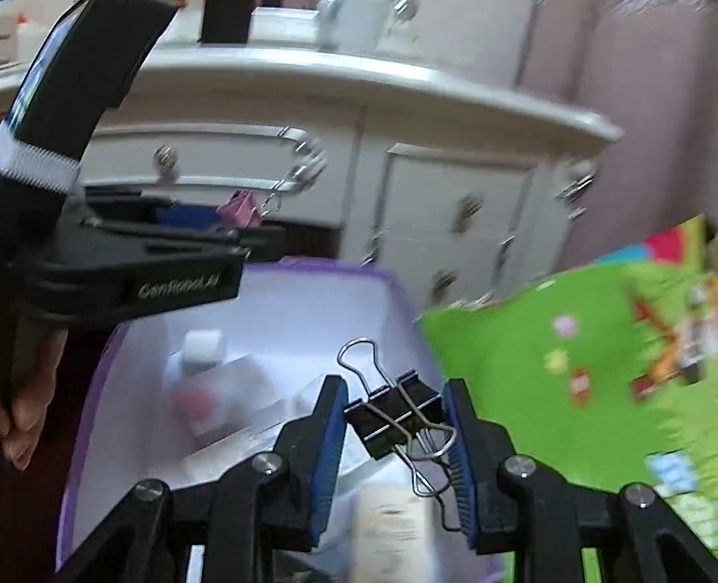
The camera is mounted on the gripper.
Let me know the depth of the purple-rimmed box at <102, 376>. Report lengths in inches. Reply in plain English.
The range from the camera to the purple-rimmed box at <102, 376> is 9.5in.
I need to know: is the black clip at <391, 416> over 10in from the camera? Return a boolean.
false
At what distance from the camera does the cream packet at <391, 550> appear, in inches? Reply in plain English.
The cream packet at <391, 550> lies at roughly 8.9in from the camera.
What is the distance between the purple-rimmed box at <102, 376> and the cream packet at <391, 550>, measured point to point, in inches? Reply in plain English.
The 3D distance between the purple-rimmed box at <102, 376> and the cream packet at <391, 550> comes to 9.1in.
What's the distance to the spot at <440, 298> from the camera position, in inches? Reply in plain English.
From the viewpoint of this photo, the spot at <440, 298> is 22.3in away.
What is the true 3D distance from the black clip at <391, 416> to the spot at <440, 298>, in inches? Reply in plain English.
The segment joining the black clip at <391, 416> and the spot at <440, 298> has a length of 18.1in.
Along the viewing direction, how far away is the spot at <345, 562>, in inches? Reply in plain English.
The estimated depth of the spot at <345, 562> from the camera is 9.6in.
